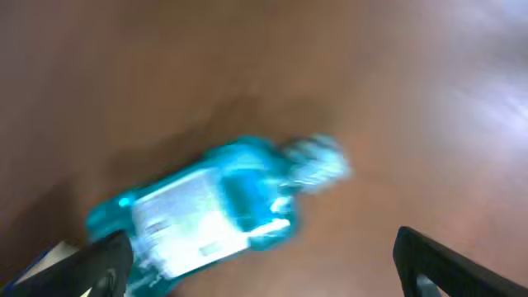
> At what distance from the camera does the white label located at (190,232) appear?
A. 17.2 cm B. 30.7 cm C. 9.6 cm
A
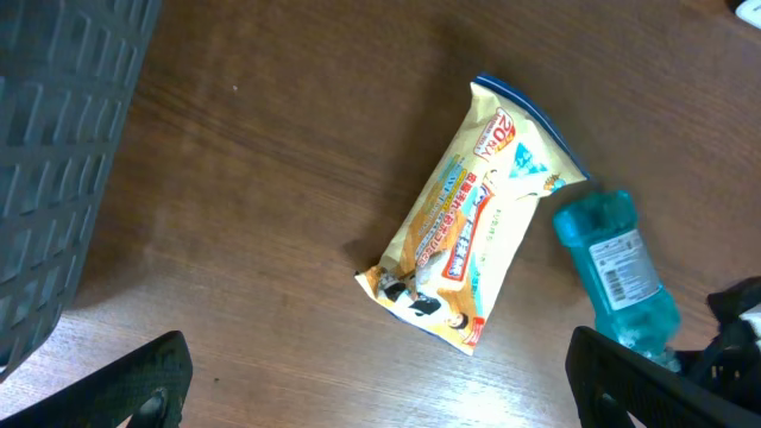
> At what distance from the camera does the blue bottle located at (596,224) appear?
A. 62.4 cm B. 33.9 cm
B
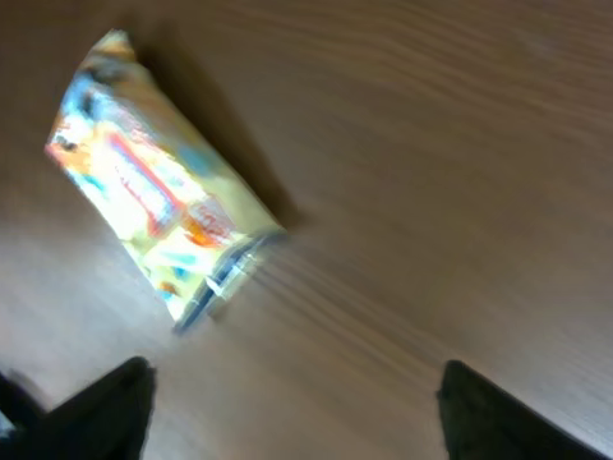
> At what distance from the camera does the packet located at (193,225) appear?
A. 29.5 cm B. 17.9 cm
A
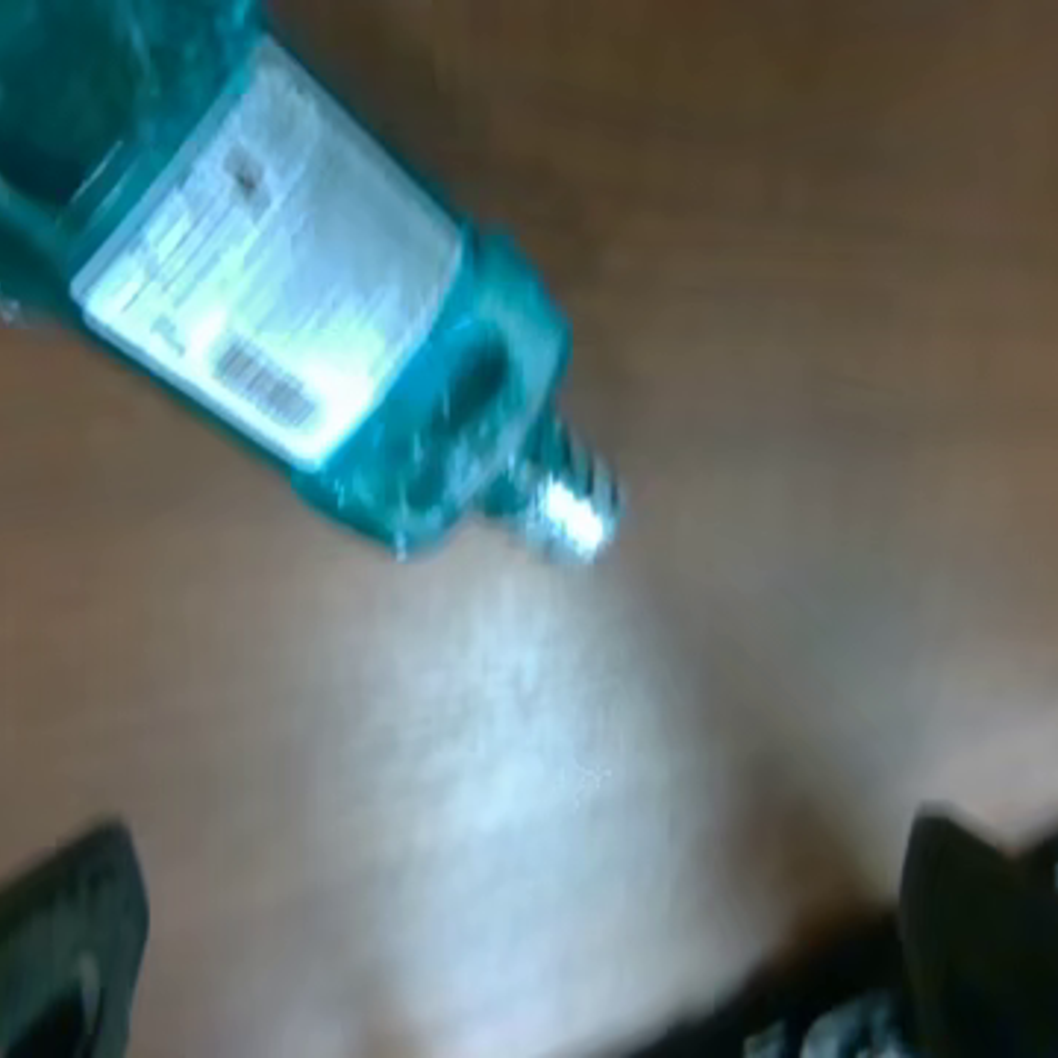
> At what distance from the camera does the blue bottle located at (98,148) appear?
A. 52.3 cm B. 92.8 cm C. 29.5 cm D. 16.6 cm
D
